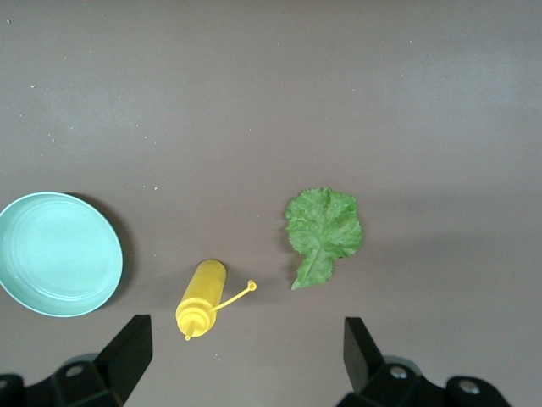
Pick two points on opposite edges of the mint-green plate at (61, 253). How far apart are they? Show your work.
True span ≈ 19.5 cm
Edge pixels: (61, 193), (61, 316)
Apparent span = 316 − 193 = 123 px
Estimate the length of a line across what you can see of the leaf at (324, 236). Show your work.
True span ≈ 14.1 cm
Edge pixels: (320, 188), (328, 278)
Apparent span = √((328 − 320)² + (278 − 188)²) = 90 px
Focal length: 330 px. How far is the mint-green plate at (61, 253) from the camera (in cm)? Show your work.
Depth = focal length × true span ÷ apparent span = 330 × 19.5 ÷ 123 = 52.3 cm
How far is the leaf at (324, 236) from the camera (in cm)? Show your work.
Depth = focal length × true span ÷ apparent span = 330 × 14.1 ÷ 90 = 51.7 cm
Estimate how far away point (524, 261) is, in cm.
52.2
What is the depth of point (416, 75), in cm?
46.8
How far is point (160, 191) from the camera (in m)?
0.499
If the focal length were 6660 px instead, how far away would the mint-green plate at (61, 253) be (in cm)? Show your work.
Depth = focal length × true span ÷ apparent span = 6660 × 19.5 ÷ 123 = 1055.9 cm
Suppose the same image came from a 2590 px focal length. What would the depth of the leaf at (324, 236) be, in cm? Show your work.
Depth = focal length × true span ÷ apparent span = 2590 × 14.1 ÷ 90 = 405.8 cm
